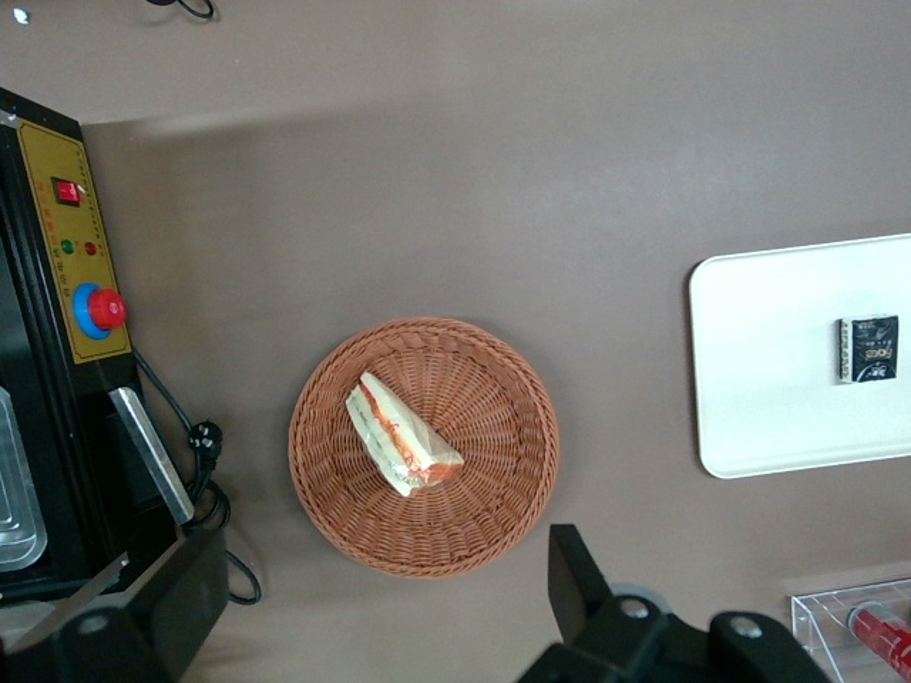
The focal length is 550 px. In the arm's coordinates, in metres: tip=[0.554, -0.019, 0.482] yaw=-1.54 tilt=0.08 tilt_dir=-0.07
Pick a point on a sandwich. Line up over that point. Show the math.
Sandwich: at (402, 434)
Spot straight below the gripper: (443, 359)
Gap right in the image ≈ -0.040 m
Gap up in the image ≈ -0.066 m
Image right, in the arm's axes = (cos(yaw), sin(yaw)) = (cos(-1.54), sin(-1.54)) = (0.031, -1.000)
Image up, in the arm's axes = (-sin(yaw), cos(yaw)) = (1.000, 0.031)
Move = gap right × image right + gap up × image up = -0.040 × (0.031, -1.000) + (-0.066) × (1.000, 0.031) = (-0.067, 0.038) m
Goal = tip + move = (0.554, -0.019) + (-0.067, 0.038) = (0.487, 0.019) m
Distance to move = √((-0.067)² + 0.038²) = 0.077 m
Lined up to begin with (within 0.02 m)? 0.077 ≥ 0.02, so no
